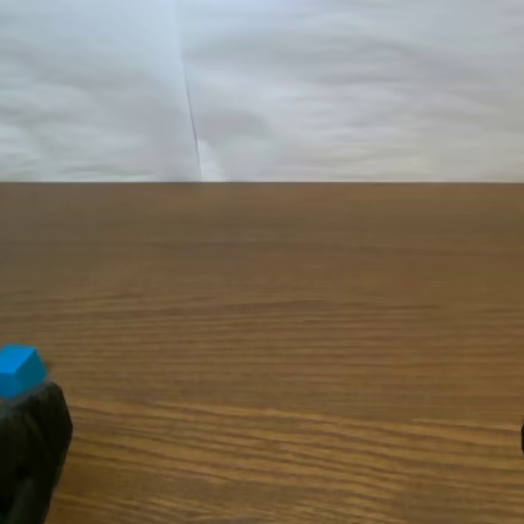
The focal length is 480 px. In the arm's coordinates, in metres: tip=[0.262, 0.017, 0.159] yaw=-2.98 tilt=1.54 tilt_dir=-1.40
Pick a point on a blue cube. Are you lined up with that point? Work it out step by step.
Blue cube: at (15, 371)
Spot straight below the gripper: below the picture
Error right in the picture ≈ -0.208 m
Error up in the picture ≈ 0.174 m
Picture right, in the arm's axes = (cos(yaw), sin(yaw)) = (cos(-2.98), sin(-2.98)) = (-0.987, -0.161)
Picture up, in the arm's axes = (-sin(yaw), cos(yaw)) = (0.161, -0.987)
Move = error right · picture right + error up · picture up = -0.208 · (-0.987, -0.161) + 0.174 · (0.161, -0.987) = (0.233, -0.138) m
New position = tip + move = (0.262, 0.017) + (0.233, -0.138) = (0.495, -0.121) m
Length of the move = √(0.233² + (-0.138)²) = 0.271 m
Lined up (within 0.02 m)? 0.271 ≥ 0.02, so no
